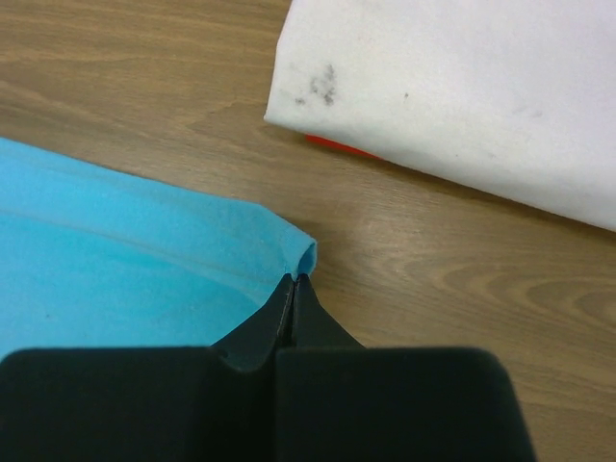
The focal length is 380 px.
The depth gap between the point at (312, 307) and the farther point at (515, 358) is 9.6 centimeters.
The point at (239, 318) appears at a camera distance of 22.2 centimeters.
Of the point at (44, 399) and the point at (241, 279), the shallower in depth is the point at (44, 399).
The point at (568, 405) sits 20.1 centimeters from the camera.
